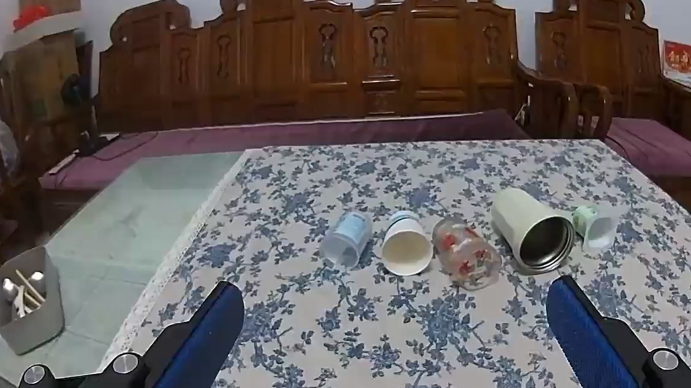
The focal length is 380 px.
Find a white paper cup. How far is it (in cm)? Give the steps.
Pixel: (405, 253)
Opposite edges: (384, 238), (432, 251)
Span in pixels = sqrt((432 - 384)^2 + (251 - 238)^2) = 50 px
True span ≈ 6.8 cm
Distance from the camera = focal length * true span / span in pixels = 380 * 6.8 / 50 = 51.7 cm
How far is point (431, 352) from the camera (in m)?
0.39
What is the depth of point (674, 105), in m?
1.41
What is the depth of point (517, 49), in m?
1.52
